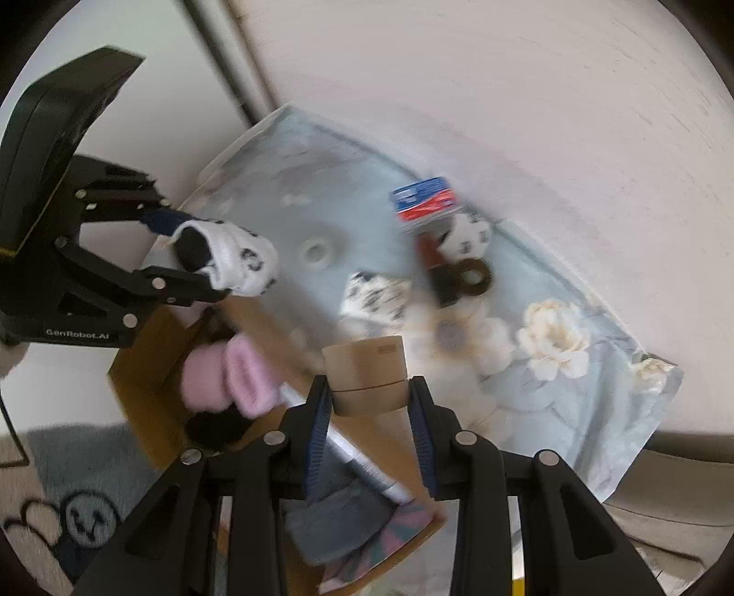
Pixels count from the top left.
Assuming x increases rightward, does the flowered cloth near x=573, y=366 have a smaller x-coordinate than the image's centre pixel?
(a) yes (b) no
b
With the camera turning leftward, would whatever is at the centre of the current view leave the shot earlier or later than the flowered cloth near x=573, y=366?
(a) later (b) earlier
a
